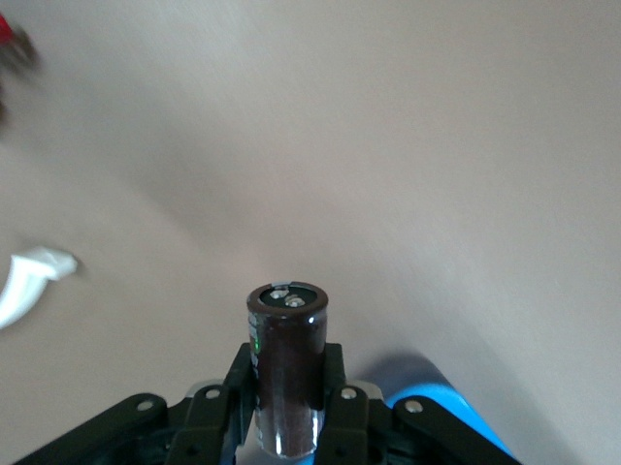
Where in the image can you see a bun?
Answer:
no bun in view
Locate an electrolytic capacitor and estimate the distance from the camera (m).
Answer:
column 288, row 368, 0.134 metres
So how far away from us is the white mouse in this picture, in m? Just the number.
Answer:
white mouse not found
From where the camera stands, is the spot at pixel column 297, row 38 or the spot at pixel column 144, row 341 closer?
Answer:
spot at pixel column 297, row 38
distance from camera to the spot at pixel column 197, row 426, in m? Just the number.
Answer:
0.097
